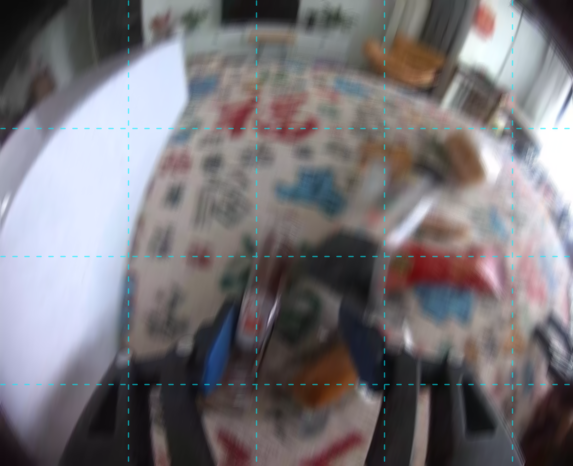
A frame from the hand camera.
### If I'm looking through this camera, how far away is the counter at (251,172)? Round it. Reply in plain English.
Roughly 18 cm.

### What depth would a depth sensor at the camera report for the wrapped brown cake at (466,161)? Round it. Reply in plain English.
19 cm from the camera.

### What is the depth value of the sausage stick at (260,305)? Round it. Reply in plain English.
Close to 11 cm.

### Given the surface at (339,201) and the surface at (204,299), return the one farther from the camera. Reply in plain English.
Farther: the surface at (339,201)

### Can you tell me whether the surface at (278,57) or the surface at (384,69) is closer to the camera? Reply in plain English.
It looks like the surface at (384,69) is nearer.

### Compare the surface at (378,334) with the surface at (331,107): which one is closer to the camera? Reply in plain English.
The surface at (378,334).

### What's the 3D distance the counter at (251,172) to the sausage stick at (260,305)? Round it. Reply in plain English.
Close to 12 cm.

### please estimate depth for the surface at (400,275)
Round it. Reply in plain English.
I'd estimate 13 cm.

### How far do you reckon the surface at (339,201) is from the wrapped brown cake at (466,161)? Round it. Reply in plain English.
Around 19 cm.

